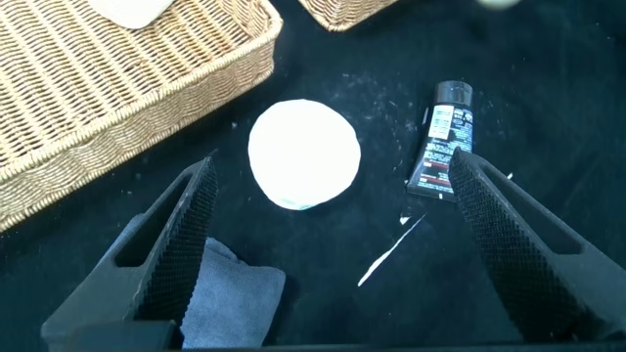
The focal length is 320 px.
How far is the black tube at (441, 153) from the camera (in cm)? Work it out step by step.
Real span: about 12.9 cm
Endpoints: (431, 196), (460, 81)
Span in the image = sqrt((460 - 431)^2 + (196 - 81)^2) = 119 px
Distance = focal length * real span / span in the image = 320 * 12.9 / 119 = 34.7 cm
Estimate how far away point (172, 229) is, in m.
0.082
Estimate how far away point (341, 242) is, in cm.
30.6
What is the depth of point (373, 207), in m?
0.324
